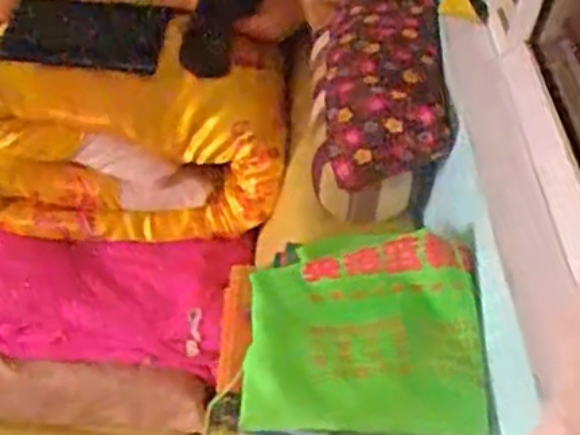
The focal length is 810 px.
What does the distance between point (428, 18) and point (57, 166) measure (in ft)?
1.943

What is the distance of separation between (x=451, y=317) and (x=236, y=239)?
21.86 inches

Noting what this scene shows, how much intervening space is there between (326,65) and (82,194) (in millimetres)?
448

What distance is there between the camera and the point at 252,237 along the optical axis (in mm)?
1295

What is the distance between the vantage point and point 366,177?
1.030m

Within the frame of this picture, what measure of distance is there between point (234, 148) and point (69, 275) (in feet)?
1.167

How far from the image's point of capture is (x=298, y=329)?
2.647 ft

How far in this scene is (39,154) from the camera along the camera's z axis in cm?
123.9

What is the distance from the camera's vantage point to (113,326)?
1.290 m

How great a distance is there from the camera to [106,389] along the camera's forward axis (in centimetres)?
130.2

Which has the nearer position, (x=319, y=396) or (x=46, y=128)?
(x=319, y=396)

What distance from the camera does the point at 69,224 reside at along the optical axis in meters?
1.291

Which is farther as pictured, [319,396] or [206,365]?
[206,365]

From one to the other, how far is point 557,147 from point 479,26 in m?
0.204

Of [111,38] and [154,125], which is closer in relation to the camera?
[154,125]

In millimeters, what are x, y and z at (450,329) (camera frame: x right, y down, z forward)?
(149, 106, 794)

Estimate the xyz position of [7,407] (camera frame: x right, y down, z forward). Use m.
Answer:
(-0.486, 0.328, 1.328)

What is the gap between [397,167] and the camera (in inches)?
39.86

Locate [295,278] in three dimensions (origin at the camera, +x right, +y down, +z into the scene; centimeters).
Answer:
(0.4, 6.4, 85.3)

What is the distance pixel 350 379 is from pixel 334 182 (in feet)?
1.140

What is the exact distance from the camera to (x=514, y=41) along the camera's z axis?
0.920m

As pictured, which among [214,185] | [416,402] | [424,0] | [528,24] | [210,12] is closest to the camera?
[416,402]

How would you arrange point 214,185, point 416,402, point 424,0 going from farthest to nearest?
point 214,185 > point 424,0 > point 416,402
